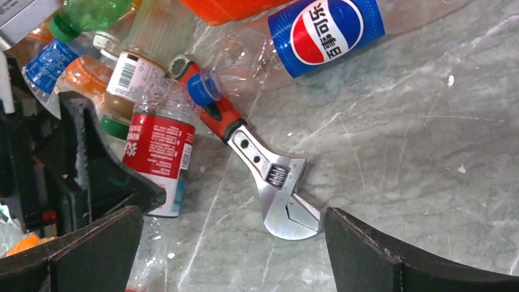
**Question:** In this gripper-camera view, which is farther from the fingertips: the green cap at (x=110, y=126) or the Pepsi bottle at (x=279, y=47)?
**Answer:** green cap

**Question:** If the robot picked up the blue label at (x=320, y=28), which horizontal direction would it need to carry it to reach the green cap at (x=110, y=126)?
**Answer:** left

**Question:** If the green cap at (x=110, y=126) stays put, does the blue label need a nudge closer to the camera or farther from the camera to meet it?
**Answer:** farther

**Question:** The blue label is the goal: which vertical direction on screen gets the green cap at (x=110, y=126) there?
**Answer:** up

